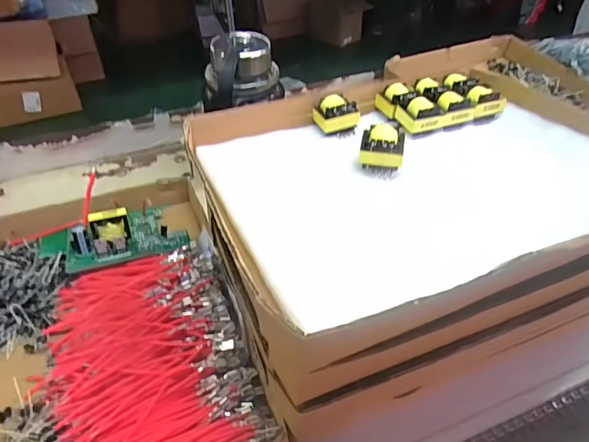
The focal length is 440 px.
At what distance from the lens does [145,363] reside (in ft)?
1.065

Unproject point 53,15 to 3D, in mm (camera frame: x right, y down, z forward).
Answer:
(-1150, -982, 2109)

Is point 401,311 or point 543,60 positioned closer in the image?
point 401,311

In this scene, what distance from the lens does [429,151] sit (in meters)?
0.373

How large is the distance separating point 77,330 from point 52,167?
0.288m

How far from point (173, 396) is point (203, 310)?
6.9cm

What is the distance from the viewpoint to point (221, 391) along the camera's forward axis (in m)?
0.308

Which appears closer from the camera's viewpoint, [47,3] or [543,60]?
[543,60]

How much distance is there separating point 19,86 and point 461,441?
245.9 centimetres

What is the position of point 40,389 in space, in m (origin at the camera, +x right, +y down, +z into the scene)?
(-0.190, 0.126, 0.330)

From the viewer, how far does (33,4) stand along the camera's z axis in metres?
2.047

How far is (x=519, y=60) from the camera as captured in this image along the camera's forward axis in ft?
2.160

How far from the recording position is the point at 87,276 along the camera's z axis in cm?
39.6

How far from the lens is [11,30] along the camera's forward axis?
203.9 centimetres

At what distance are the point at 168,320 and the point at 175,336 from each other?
1.9cm

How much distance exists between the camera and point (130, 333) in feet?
1.103

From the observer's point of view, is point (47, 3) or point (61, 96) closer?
point (47, 3)

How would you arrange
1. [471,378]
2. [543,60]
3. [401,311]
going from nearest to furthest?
[401,311], [471,378], [543,60]

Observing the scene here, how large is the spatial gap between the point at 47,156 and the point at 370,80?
43.8cm

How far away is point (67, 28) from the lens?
2237 mm

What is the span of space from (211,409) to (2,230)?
30.4cm

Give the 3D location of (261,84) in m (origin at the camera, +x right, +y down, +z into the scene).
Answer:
(-0.036, -0.149, 0.482)

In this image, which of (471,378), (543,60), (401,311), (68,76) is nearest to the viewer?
(401,311)
